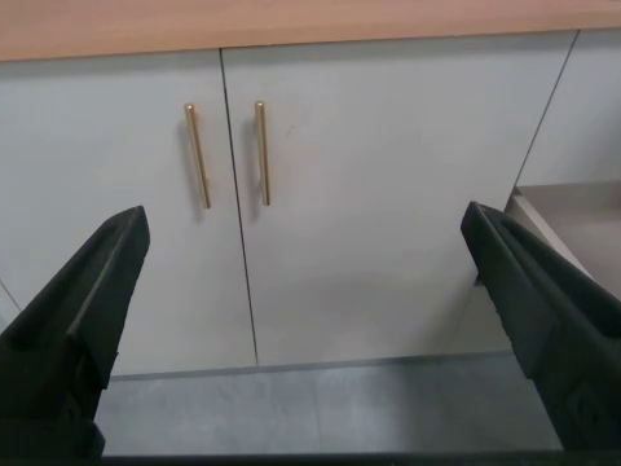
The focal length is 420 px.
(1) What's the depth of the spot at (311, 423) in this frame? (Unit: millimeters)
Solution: Roughly 880 millimeters.
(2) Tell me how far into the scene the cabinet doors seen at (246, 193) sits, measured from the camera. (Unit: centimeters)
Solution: Depth: 56.0 centimeters.
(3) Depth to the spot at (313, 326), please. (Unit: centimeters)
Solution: It's about 78.8 centimeters away.
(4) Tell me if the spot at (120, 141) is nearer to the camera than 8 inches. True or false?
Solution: False
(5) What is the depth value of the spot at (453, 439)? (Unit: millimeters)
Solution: Depth: 879 millimeters.
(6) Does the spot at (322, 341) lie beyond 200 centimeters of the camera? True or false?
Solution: False
